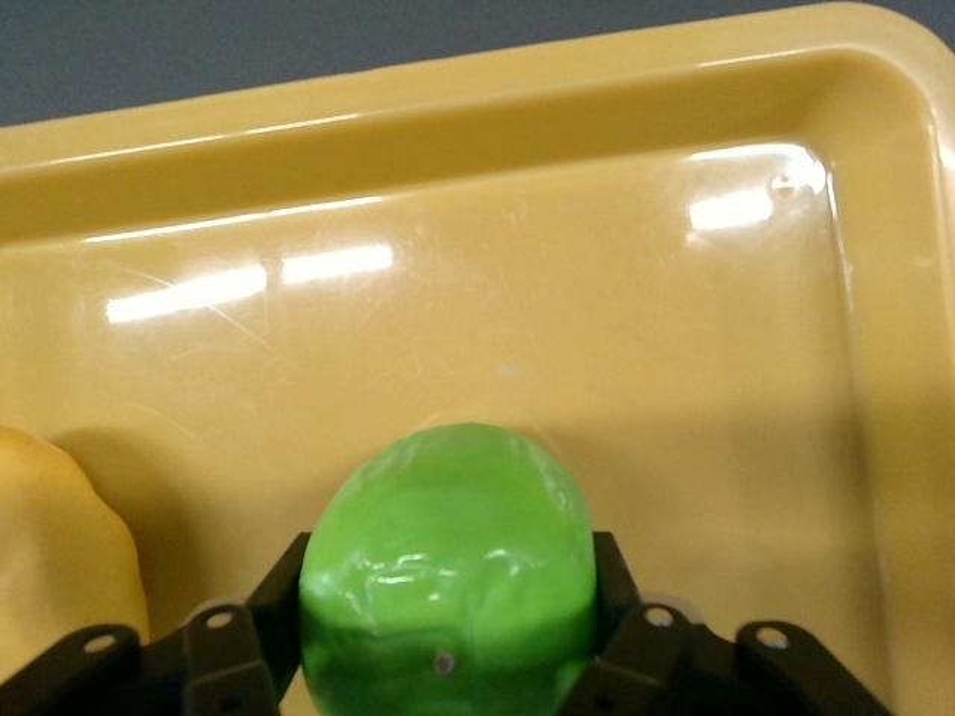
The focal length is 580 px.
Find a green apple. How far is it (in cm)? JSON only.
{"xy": [446, 575], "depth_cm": 11.6}
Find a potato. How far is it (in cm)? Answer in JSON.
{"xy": [52, 552], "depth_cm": 14.2}
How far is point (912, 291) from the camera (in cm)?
15.9
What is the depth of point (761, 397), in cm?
17.7
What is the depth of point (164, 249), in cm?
18.3
